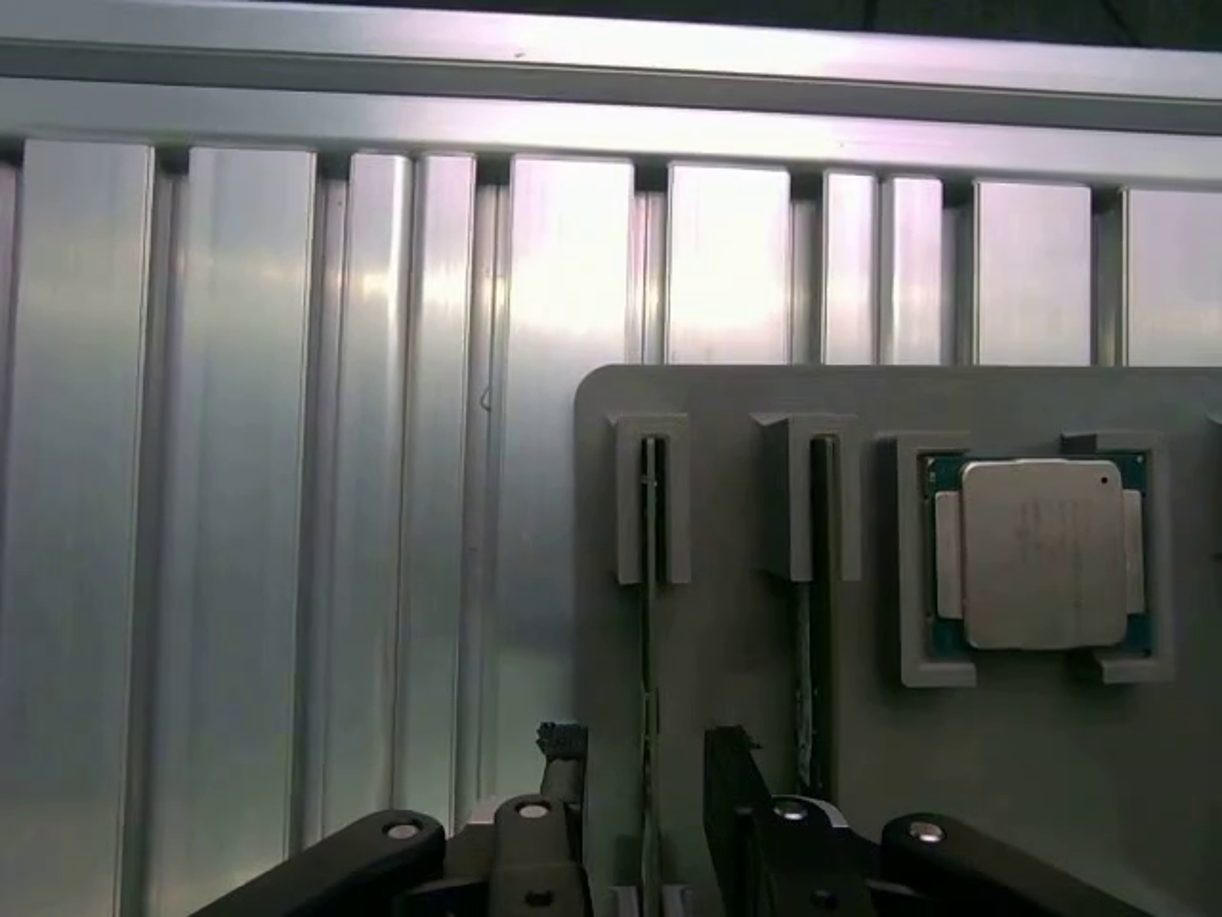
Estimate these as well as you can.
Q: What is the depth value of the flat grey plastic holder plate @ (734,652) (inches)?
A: Estimated at 7.0 inches.
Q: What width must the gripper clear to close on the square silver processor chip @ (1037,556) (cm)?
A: I'd estimate 3.8 centimeters.
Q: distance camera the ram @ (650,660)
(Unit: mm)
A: The depth is 159 millimeters.
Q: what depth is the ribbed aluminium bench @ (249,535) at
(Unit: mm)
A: 183 millimeters or so.
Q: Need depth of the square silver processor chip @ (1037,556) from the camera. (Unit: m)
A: About 0.168 meters.
